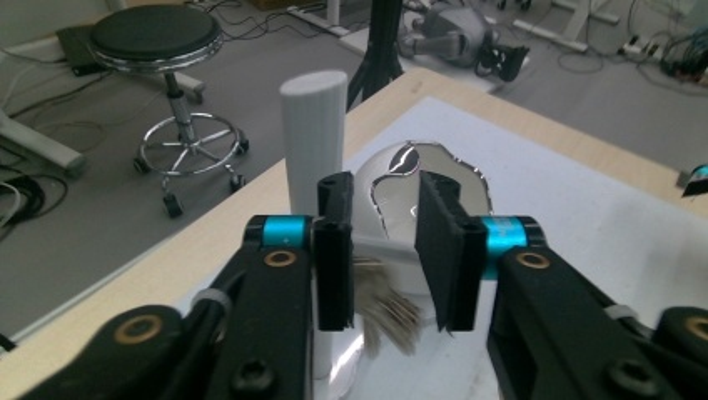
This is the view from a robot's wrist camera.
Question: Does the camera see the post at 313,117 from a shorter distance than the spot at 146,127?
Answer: yes

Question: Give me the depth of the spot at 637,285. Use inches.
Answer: 14.8

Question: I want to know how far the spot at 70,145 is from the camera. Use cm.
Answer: 136.8

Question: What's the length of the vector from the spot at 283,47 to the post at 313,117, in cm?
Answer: 208.0

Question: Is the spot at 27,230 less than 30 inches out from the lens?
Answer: no

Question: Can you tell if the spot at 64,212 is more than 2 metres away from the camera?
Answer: no

